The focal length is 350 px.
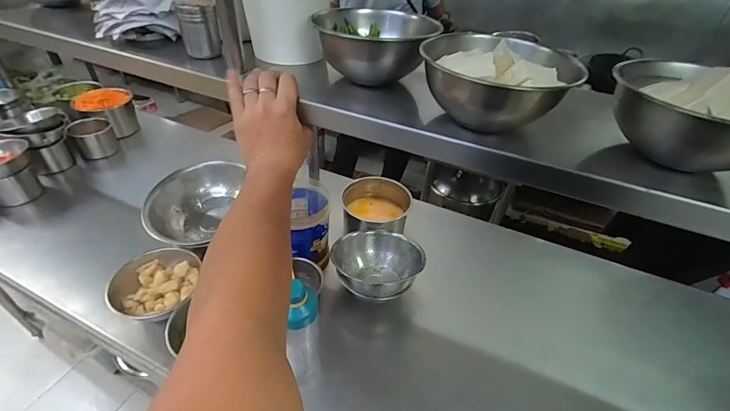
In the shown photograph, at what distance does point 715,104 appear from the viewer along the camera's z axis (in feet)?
1.175

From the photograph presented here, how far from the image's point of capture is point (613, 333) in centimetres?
86.6

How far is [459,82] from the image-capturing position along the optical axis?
35.4 centimetres

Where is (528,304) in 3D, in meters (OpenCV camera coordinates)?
(0.451, 0.274, 0.972)

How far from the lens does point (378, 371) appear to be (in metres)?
0.707

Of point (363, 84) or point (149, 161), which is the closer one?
point (363, 84)

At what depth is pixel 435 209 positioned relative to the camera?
1006 mm

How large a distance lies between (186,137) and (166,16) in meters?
0.956

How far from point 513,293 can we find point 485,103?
2.518 feet

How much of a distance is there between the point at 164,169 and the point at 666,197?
1531 mm

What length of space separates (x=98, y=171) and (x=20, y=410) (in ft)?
3.488

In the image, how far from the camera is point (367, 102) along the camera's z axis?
1.666 ft

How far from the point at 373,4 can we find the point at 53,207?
1347mm

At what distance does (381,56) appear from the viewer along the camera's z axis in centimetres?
44.7

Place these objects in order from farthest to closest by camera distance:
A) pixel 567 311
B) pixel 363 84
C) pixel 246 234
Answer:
pixel 567 311
pixel 363 84
pixel 246 234

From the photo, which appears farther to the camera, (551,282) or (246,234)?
(551,282)

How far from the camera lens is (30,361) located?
1431mm

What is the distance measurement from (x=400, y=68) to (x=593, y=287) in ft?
2.613

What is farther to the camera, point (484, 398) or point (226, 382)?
point (484, 398)

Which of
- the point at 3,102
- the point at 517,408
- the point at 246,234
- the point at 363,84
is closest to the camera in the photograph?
the point at 246,234

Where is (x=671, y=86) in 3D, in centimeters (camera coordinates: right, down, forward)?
(30.4, -11.8, 35.1)

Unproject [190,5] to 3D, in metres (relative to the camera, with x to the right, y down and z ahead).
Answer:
(-0.240, -0.274, 0.482)

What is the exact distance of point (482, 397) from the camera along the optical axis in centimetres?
65.9
